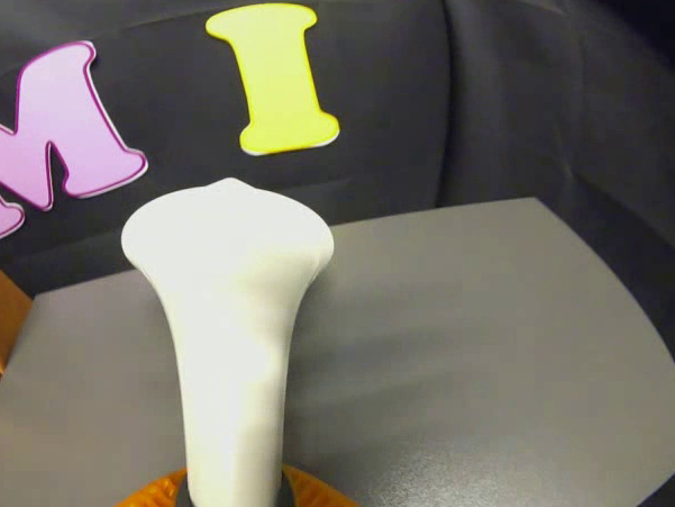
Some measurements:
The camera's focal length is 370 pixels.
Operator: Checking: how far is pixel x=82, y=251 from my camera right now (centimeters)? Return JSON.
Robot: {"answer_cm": 58.1}
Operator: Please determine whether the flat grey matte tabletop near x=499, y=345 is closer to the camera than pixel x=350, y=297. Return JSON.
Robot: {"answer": true}
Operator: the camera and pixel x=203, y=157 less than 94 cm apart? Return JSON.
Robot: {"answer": true}
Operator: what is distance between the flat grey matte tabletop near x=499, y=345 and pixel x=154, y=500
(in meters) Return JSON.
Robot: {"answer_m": 0.202}
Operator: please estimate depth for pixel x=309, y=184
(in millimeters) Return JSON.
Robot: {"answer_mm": 653}
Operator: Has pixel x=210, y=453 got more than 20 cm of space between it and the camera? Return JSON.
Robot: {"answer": false}
